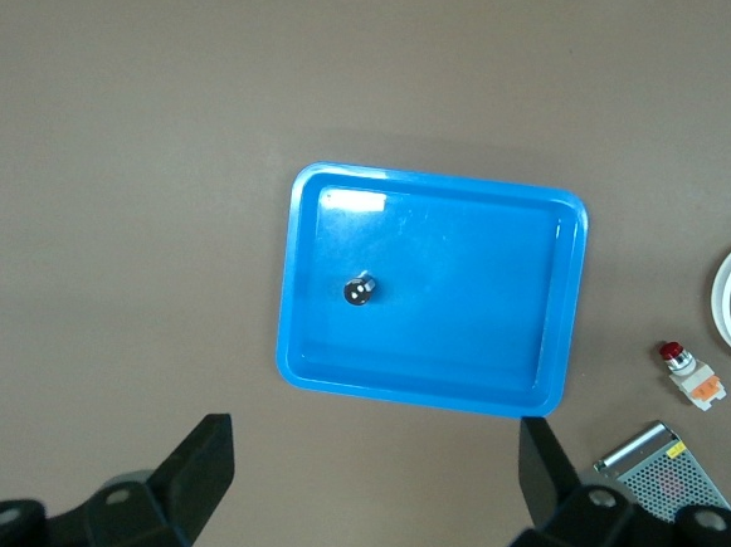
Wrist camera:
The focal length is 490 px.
i need the depth for the blue tray at pixel 429,386
No need to be exact. Answer in a sentence.
=> From the viewpoint of this photo, the blue tray at pixel 429,386 is 58 centimeters away.
Can you see if the blue tray at pixel 429,386 is left of the fingertips? Yes or no?
=> No.
